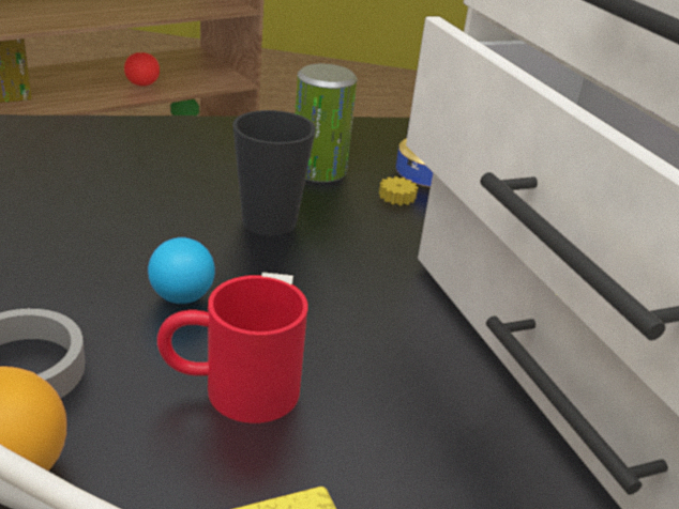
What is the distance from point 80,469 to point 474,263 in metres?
0.350

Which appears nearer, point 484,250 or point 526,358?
point 526,358

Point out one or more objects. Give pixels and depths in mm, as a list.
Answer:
- cup [272,168]: 737 mm
- can [329,116]: 847 mm
- mug [245,358]: 534 mm

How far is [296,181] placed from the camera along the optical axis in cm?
75.9

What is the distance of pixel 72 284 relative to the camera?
68.6 centimetres

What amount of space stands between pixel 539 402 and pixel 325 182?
15.43 inches

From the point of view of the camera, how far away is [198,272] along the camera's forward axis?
650 millimetres

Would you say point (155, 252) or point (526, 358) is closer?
point (526, 358)

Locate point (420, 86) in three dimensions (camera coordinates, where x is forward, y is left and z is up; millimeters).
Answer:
(647, -67, 140)

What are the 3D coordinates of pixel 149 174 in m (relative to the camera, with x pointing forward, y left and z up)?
(0.874, 0.215, 0.090)

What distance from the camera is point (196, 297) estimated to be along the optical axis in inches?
26.12

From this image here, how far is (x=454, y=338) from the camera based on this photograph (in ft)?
2.214

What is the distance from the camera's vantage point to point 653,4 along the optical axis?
445mm

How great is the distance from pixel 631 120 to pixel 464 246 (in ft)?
0.567

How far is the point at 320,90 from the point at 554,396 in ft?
1.452

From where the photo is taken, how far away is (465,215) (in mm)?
668

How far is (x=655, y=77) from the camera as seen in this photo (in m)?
0.450

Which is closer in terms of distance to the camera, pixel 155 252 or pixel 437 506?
pixel 437 506
